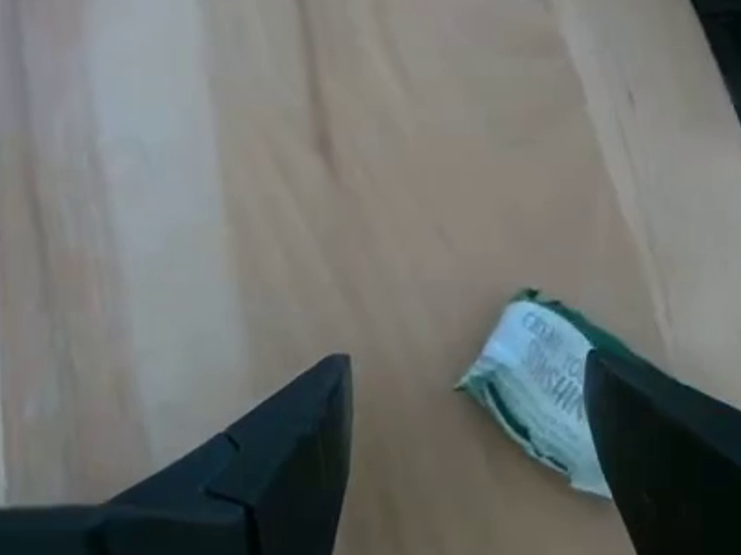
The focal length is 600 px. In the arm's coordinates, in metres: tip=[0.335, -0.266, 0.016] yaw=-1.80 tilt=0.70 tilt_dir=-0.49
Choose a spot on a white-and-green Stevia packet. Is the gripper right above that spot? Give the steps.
White-and-green Stevia packet: at (522, 380)
Where the gripper would land: (432, 386)
Error right in the picture: about 0.019 m
Error up in the picture: about 0.000 m
Picture right, in the arm's axes = (cos(yaw), sin(yaw)) = (cos(-1.80), sin(-1.80)) = (-0.227, -0.974)
Picture up, in the arm's axes = (-sin(yaw), cos(yaw)) = (0.974, -0.227)
Move = error right * picture right + error up * picture up = 0.019 * (-0.227, -0.974) + 0.000 * (0.974, -0.227) = (-0.004, -0.019) m
New position = tip + move = (0.335, -0.266) + (-0.004, -0.019) = (0.331, -0.285) m
Distance to move = sqrt((-0.004)^2 + (-0.019)^2) = 0.019 m
Lined up (within 0.02 m)? 0.019 < 0.02, so yes
